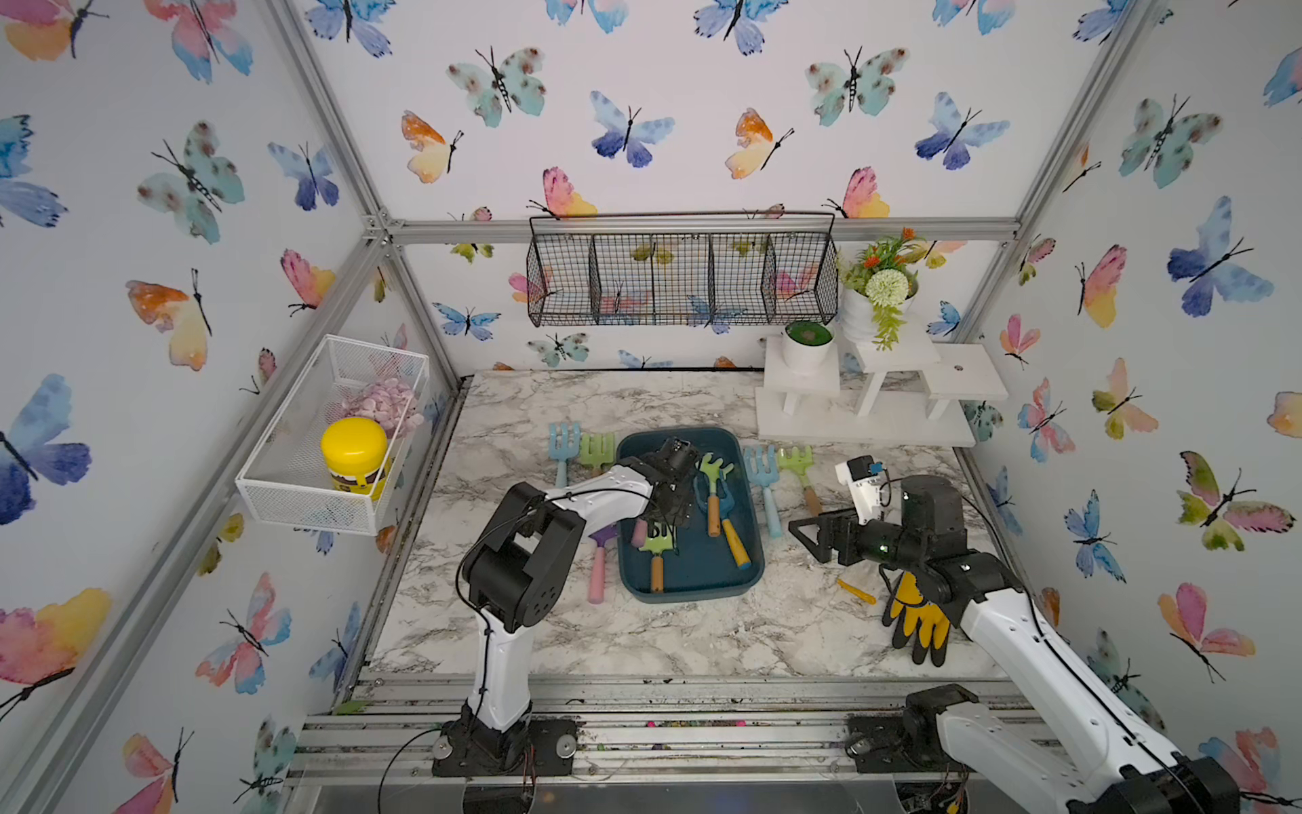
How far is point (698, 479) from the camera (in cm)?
103.6
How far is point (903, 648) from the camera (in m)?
0.842
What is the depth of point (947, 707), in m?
0.648
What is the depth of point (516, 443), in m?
1.123
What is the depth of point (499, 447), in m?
1.117
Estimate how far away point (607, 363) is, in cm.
126.8
